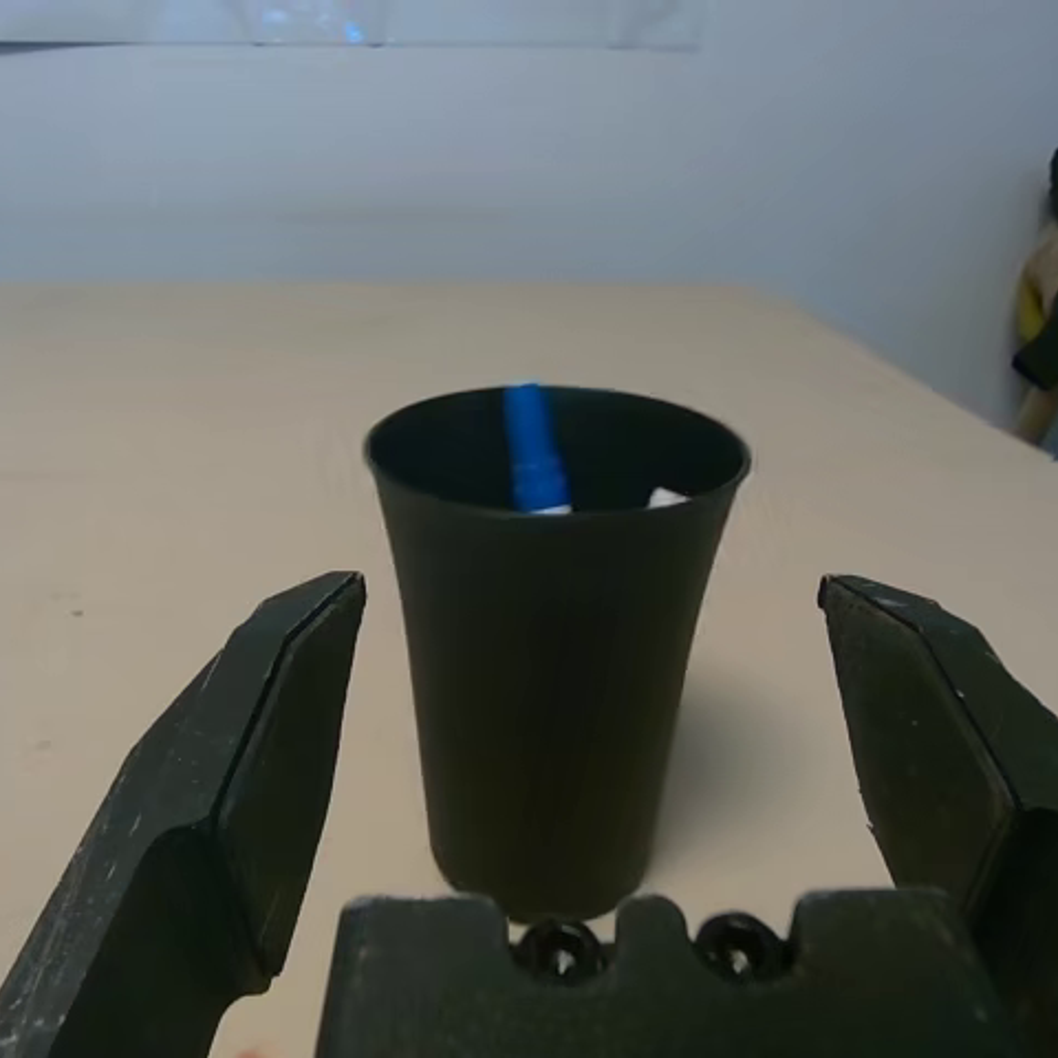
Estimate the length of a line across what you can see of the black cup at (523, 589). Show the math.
Real size ≈ 12.8 cm
Opposite edges: (449, 879), (575, 388)
Size in the image = √((575 − 449)² + (879 − 388)²) = 507 px
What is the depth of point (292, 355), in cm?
70.6
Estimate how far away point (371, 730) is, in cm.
27.7
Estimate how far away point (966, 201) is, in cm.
138.1
